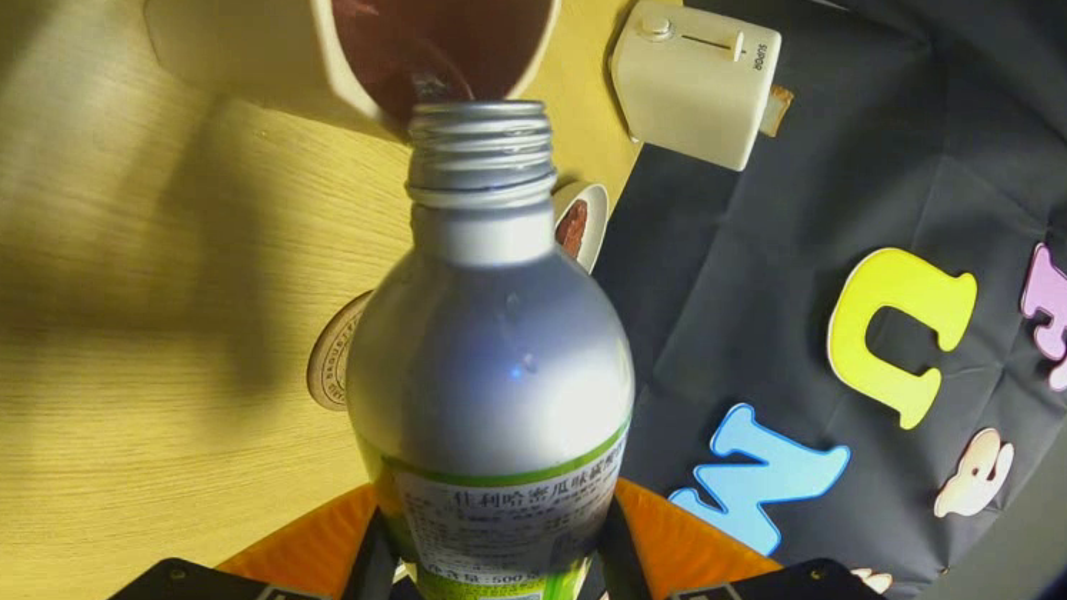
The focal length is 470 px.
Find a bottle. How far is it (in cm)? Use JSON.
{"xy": [489, 359], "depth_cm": 7.6}
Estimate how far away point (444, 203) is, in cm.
7.7
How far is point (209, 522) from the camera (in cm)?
19.8
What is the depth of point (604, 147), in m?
0.51
